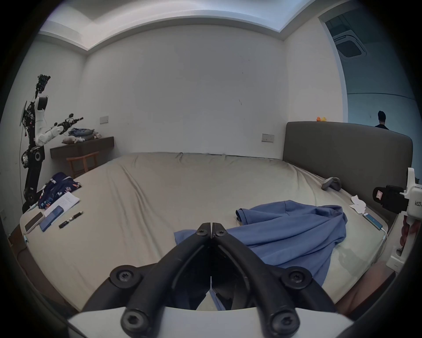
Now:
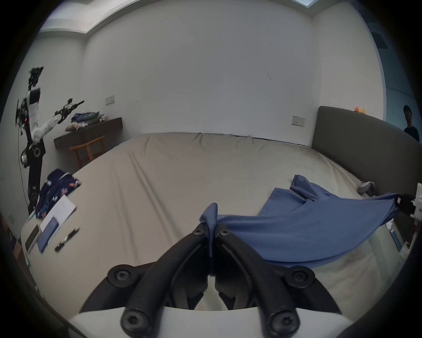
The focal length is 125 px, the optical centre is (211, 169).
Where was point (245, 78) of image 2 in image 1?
[219, 105]
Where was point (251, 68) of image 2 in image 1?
[225, 95]
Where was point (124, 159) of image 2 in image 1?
[118, 171]
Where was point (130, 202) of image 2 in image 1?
[126, 196]
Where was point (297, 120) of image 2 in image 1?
[267, 137]
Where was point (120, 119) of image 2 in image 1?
[112, 138]
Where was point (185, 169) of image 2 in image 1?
[167, 177]
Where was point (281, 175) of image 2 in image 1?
[243, 180]
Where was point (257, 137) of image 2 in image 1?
[231, 155]
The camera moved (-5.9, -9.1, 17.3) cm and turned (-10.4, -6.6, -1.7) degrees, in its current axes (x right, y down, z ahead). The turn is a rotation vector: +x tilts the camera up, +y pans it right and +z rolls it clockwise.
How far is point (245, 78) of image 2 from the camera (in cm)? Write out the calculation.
Match in image 1: (219, 105)
Lens distortion: too large to triangulate
Depth ≈ 93.0 cm
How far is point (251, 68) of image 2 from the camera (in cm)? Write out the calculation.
Match in image 1: (225, 95)
Lens distortion: too large to triangulate
Depth ≈ 87.1 cm
